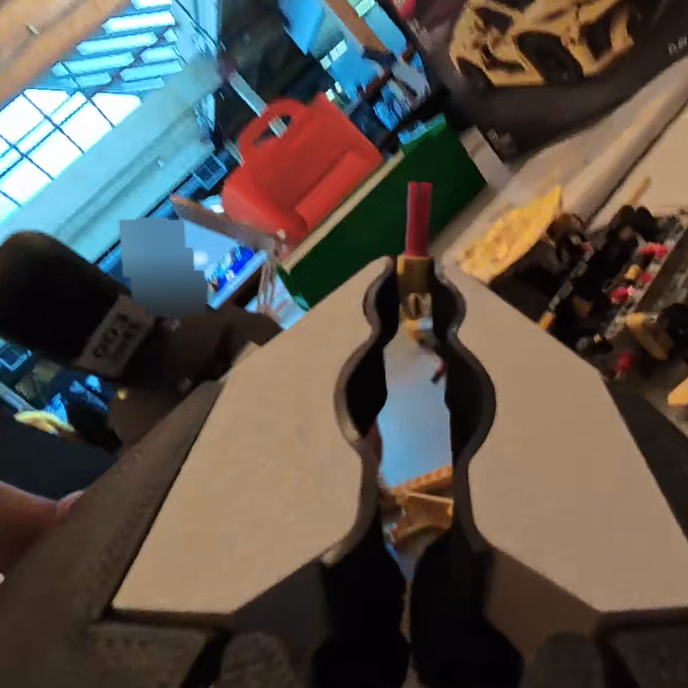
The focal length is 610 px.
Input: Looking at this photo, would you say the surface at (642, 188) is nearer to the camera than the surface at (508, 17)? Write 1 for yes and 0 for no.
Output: 1
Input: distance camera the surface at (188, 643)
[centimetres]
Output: 6.4 cm
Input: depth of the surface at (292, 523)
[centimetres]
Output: 7.5 cm
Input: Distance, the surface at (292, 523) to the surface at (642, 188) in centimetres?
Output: 37.1 cm
